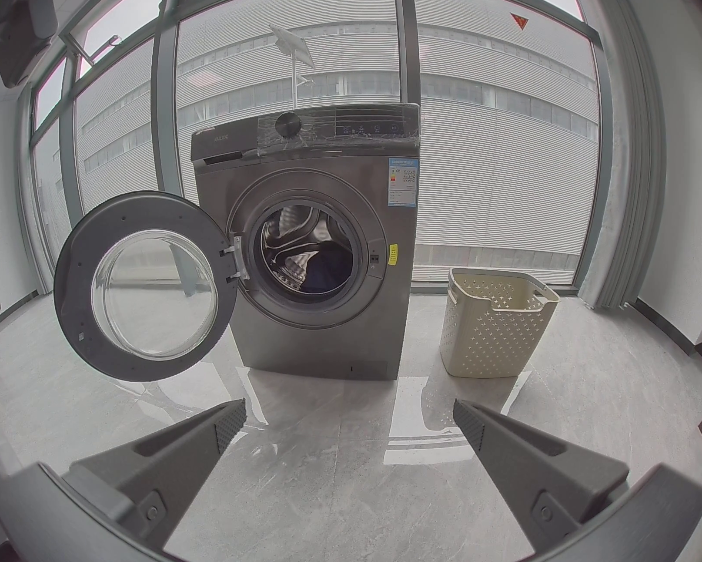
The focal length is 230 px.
Let me know the depth of the spot at pixel [319, 147]. In millimeters, please. Just the number.
Answer: 464
Depth estimate for the basket at pixel [494, 320], please. In millimeters, please. Just the number.
Answer: 643
Can you measure the spot at pixel [372, 320] to the spot at pixel [448, 467], in millimeters? Just the number.
Answer: 475
which is nearer, the spot at pixel [448, 467] or the spot at pixel [424, 354]
Answer: spot at pixel [448, 467]
How far apart are the spot at pixel [435, 286] and the basket at pixel [494, 320] in real space, point to point, in millimeters? Just the number.
Answer: 742
Tell me how far into the scene the spot at pixel [416, 297] sits, measured from the camera. In millimeters, please. Just the number.
Answer: 1358
how far the spot at pixel [319, 147] from the spot at pixel [416, 297]
In millimeters, please. Just the number.
Answer: 1086
Tell me the depth offset from the spot at pixel [372, 320] to the spot at pixel [435, 286]. In millimeters, please. Just the number.
Answer: 724
